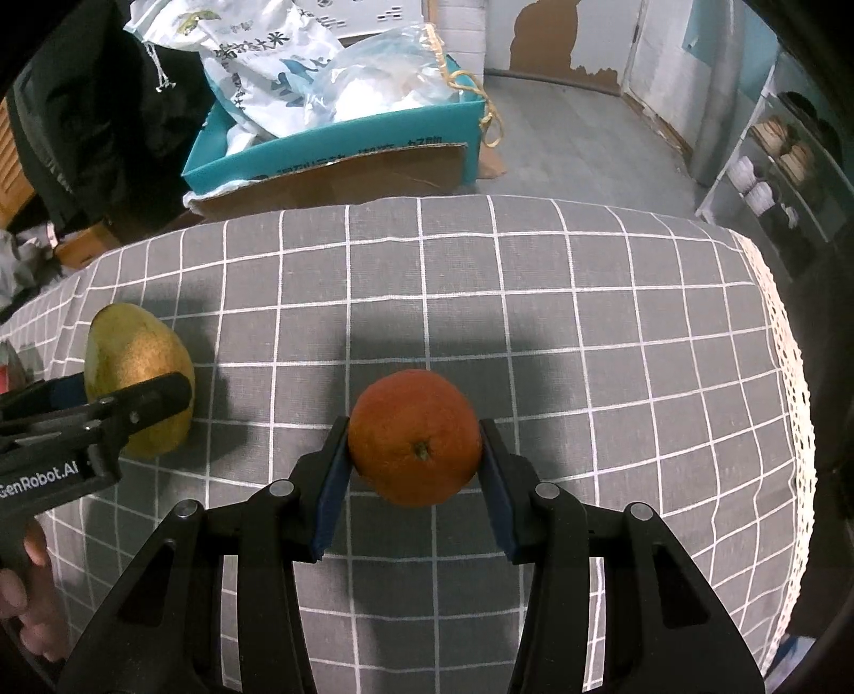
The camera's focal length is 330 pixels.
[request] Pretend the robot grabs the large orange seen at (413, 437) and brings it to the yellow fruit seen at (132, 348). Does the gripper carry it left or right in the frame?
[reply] Left
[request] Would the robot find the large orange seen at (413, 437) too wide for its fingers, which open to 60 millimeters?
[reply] No
